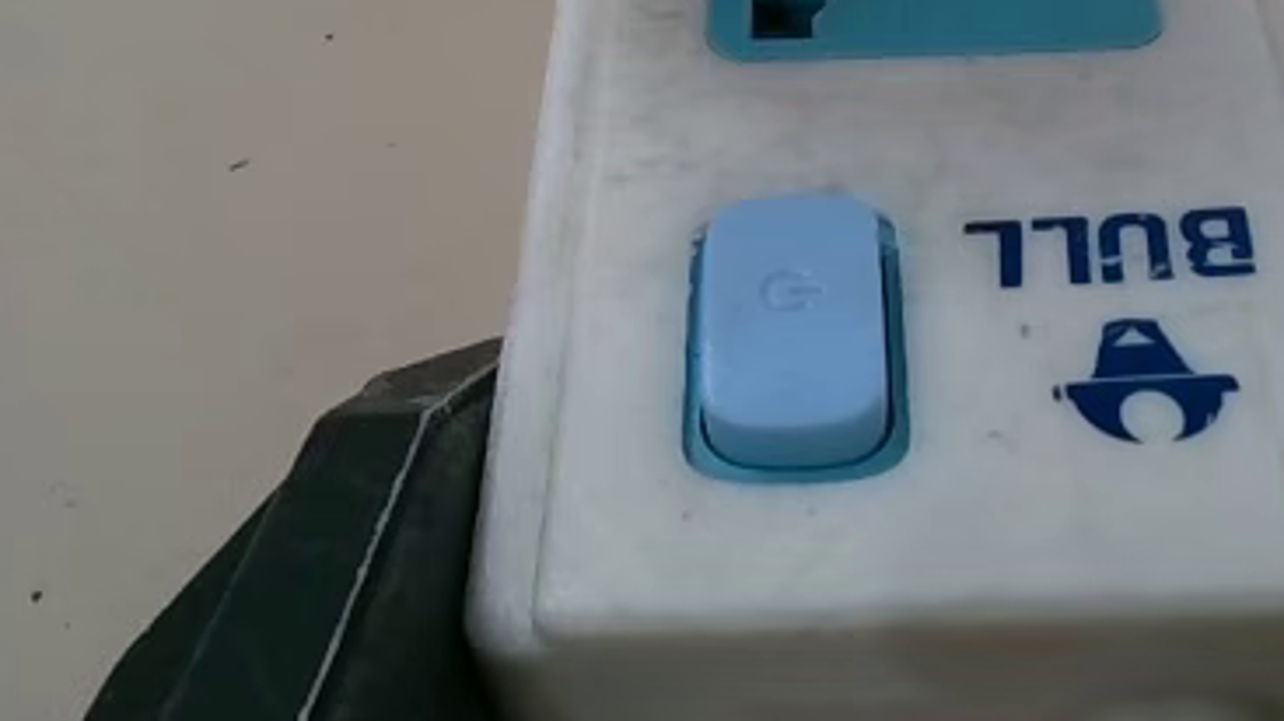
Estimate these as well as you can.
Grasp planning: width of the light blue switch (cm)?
1
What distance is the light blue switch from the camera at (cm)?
7
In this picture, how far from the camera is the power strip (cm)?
7
